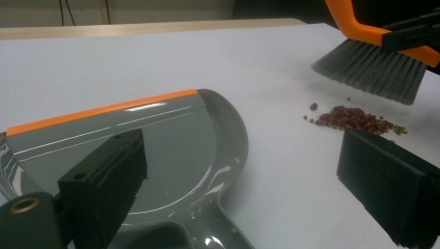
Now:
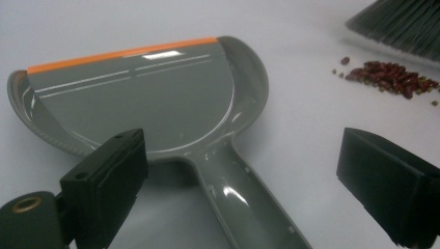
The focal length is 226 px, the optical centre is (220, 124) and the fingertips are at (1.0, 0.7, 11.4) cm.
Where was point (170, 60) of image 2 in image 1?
[153, 114]
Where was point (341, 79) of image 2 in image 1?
[312, 124]
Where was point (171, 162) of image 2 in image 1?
[158, 228]
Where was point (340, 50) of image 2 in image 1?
[309, 95]
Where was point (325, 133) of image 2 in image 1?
[304, 178]
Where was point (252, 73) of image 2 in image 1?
[231, 124]
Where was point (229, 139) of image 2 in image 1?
[214, 195]
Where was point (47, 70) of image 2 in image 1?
[27, 130]
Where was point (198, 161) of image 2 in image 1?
[185, 221]
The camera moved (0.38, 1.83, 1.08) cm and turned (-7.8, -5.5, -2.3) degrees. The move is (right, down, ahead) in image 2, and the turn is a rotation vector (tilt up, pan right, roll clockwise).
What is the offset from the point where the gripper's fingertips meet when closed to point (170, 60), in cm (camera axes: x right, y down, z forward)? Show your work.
Same point in image 1: (153, 114)
Lens distortion: small
Without the rotation = (153, 114) rotated by (7.8, 5.5, 2.3) degrees = (176, 81)
Parallax in y = 81 - 60 = 21 px
Pixels from centre = 81 - 124 = -43 px
Depth = (focal length × move down - pixels from centre × move ahead) / parallax = (226 × 1.83 - (-43) × 1.08) / 21 = (413.58 - (-46.44)) / 21 = 460.02 / 21 = 21.9 cm
Right of the camera = (x - centre x) × depth / focal length = (170 - 220) × 21.9 / 226 = -4.8 cm
Down from the camera = (y - centre y) × depth / focal length = (60 - 124) × 21.9 / 226 = -6.2 cm
Offset = (right, down, depth) - fingertips = (-4.8, -6.2, 21.9) - (1.0, 0.7, 11.4) = (-5.8, -6.9, 10.5) cm
Would closing now pinch that exact spot? no
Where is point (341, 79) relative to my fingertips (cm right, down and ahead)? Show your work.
Same point in image 1: (312, 124)
Lens distortion: small
Without the rotation = (312, 124) rotated by (7.8, 5.5, 2.3) degrees = (340, 97)
Parallax in y = 97 - 79 = 18 px
Pixels from centre = 97 - 124 = -27 px
Depth = (focal length × move down - pixels from centre × move ahead) / parallax = (226 × 1.83 - (-27) × 1.08) / 18 = (413.58 - (-29.16)) / 18 = 442.74 / 18 = 24.6 cm
Right of the camera ≈ 13.4 cm
Down from the camera ≈ -5.0 cm
Offset = (right, down, depth) - fingertips = (13.4, -5.0, 24.6) - (1.0, 0.7, 11.4) = (12.4, -5.7, 13.2) cm
Would closing now pinch that exact spot? no
